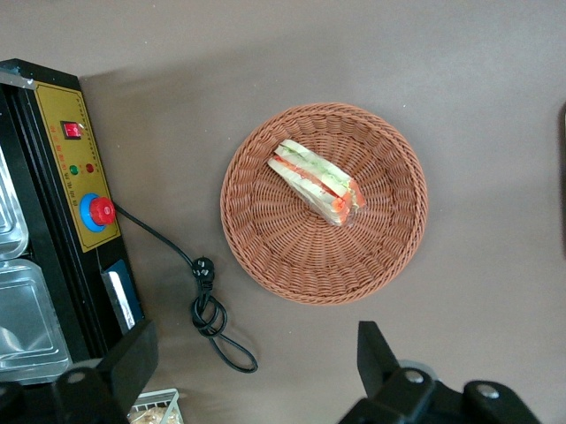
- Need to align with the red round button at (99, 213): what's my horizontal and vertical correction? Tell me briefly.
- You'd go 0.257 m to the left and 0.001 m up.
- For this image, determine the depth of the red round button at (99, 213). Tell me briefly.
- 0.497 m or so.
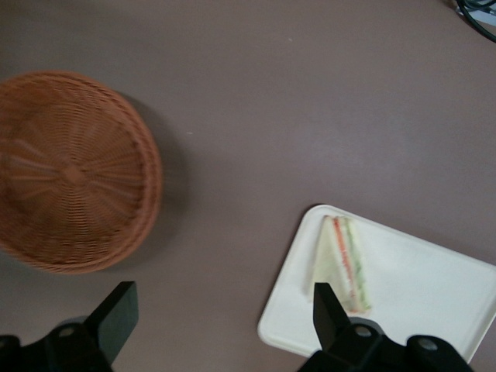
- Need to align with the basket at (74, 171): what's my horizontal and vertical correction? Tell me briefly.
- You'd go 0.260 m to the left and 0.030 m up.
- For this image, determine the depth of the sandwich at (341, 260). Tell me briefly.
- 0.500 m or so.
